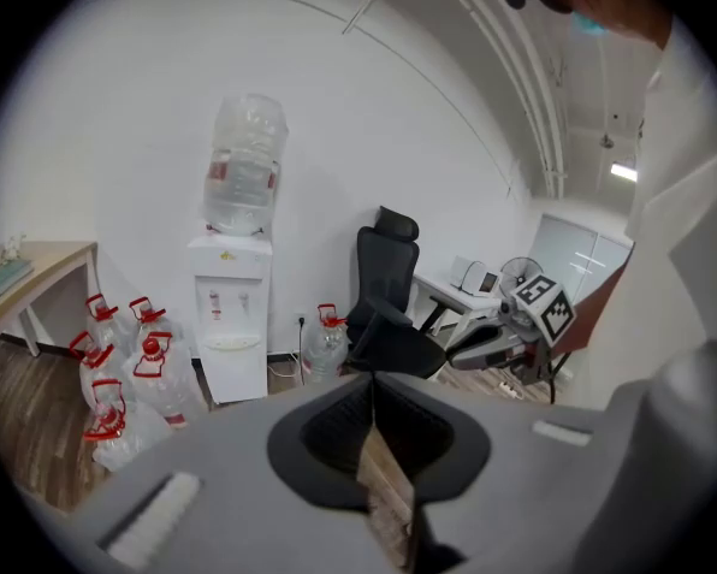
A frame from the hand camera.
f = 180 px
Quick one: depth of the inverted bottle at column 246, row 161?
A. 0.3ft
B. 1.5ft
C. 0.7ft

B

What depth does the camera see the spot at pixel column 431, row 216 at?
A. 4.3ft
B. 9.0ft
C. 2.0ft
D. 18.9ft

A

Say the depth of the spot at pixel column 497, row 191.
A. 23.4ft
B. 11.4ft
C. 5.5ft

C

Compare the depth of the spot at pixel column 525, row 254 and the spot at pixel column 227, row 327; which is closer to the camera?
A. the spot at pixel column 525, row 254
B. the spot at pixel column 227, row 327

B

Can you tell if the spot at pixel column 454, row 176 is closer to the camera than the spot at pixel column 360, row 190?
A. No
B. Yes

A

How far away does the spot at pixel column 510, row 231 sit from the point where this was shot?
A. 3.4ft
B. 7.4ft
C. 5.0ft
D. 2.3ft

B

